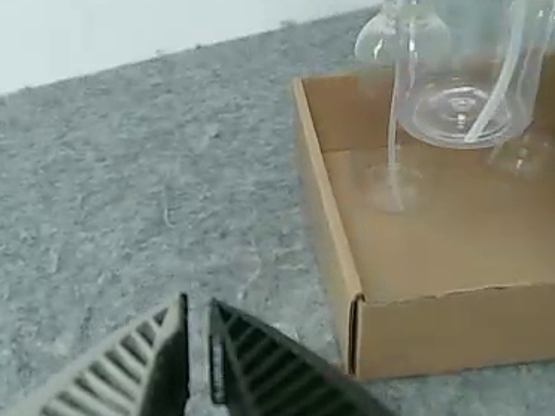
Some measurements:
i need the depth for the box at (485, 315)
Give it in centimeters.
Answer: 22.0 cm.
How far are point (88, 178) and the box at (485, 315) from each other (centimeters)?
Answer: 21.0 cm.
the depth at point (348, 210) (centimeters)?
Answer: 31.1 cm.
